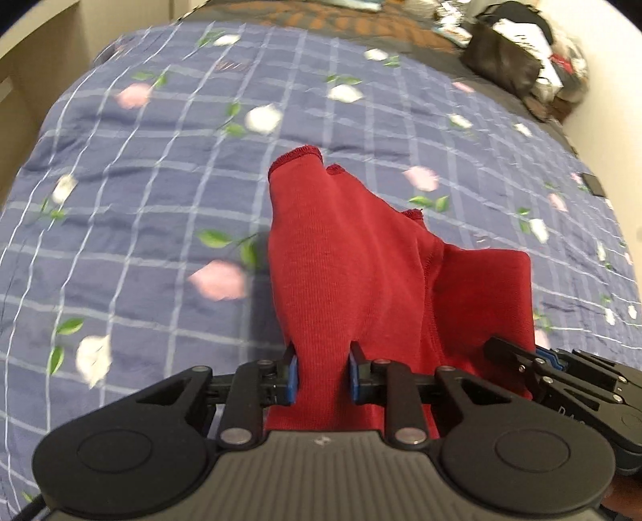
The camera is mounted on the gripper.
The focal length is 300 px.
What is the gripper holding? a red cloth garment
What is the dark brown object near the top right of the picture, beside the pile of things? a bag
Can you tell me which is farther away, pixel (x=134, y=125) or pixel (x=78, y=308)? Of pixel (x=134, y=125) and pixel (x=78, y=308), the more distant from the viewpoint is pixel (x=134, y=125).
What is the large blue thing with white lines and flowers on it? a bedspread
